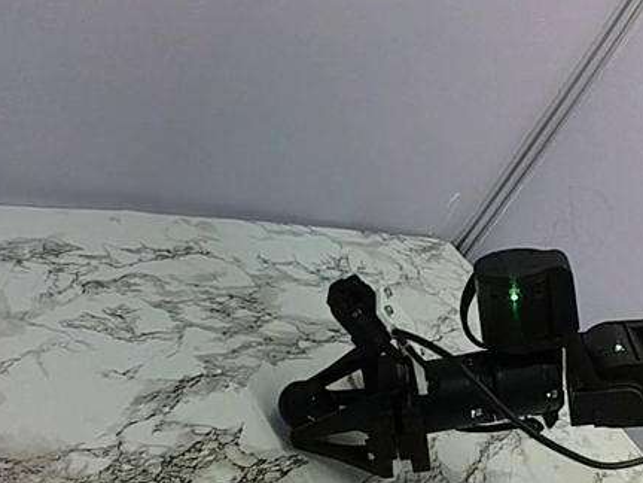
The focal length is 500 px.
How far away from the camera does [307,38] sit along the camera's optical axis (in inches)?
20.28

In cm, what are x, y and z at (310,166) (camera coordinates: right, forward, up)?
(-1.5, 64.1, 9.6)

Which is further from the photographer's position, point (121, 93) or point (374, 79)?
point (374, 79)

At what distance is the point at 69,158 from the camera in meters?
0.46

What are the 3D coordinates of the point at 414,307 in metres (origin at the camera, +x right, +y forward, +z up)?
(0.122, 0.646, -0.086)

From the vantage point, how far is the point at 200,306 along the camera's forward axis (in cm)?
45.3

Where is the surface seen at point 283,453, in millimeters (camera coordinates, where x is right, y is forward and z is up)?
(-30, 357, -160)

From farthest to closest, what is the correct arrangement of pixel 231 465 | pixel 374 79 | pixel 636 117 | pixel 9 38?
pixel 636 117, pixel 374 79, pixel 9 38, pixel 231 465

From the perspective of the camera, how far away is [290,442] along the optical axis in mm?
369

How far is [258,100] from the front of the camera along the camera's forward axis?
538mm

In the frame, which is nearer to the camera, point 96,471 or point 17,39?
point 96,471

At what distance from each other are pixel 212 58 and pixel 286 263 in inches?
9.70

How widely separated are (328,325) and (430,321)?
17.6cm

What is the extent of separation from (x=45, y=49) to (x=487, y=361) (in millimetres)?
449

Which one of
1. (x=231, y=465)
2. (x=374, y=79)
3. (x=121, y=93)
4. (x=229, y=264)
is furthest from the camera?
(x=374, y=79)

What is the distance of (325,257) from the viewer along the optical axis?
64.0 cm

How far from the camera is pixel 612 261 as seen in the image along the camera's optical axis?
2.435ft

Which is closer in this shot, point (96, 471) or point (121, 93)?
point (96, 471)

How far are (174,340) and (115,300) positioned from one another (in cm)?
6.4

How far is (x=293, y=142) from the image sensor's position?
60.2cm

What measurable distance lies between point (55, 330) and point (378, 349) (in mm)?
245

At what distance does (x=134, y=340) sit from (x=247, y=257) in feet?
0.66

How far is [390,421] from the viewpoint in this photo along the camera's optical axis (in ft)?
1.05
